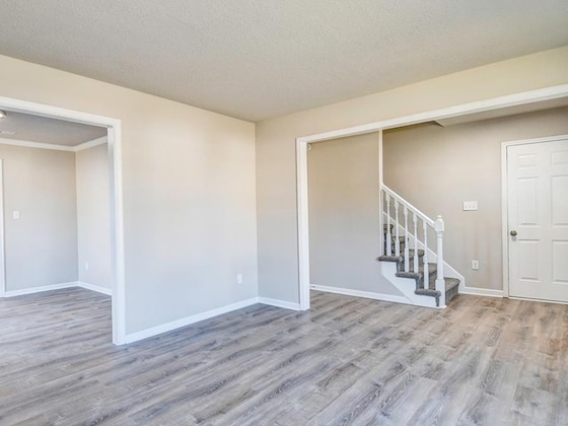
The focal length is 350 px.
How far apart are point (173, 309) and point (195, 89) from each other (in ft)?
7.42

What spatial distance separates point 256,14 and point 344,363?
257 cm

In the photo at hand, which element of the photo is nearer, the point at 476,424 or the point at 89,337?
the point at 476,424

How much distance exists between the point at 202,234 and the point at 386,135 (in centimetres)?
338

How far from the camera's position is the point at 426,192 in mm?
5238

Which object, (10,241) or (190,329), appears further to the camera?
(10,241)

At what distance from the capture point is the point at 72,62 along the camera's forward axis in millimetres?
2707

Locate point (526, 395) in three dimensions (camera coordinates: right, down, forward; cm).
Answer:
(156, 117, 222)

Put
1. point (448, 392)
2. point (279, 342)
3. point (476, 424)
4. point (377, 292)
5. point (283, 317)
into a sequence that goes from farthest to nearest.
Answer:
point (377, 292)
point (283, 317)
point (279, 342)
point (448, 392)
point (476, 424)

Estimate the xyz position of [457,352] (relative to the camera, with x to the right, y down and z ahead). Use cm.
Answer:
(146, 117, 291)

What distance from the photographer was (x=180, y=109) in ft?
12.3

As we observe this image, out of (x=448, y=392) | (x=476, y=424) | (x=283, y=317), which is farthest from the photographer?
(x=283, y=317)

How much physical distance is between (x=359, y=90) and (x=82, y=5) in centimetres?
241

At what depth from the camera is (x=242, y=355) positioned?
9.62 ft

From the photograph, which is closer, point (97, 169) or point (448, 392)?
point (448, 392)

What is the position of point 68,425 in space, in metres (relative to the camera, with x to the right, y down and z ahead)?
(-1.24, 1.22, 1.99)

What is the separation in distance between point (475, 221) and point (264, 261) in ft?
9.87

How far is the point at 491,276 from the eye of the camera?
4.76 meters

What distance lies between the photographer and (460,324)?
362cm

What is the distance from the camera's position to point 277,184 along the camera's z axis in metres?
4.42

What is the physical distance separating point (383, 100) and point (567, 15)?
4.99 ft

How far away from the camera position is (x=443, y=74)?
10.1ft

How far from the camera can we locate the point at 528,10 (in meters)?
2.14
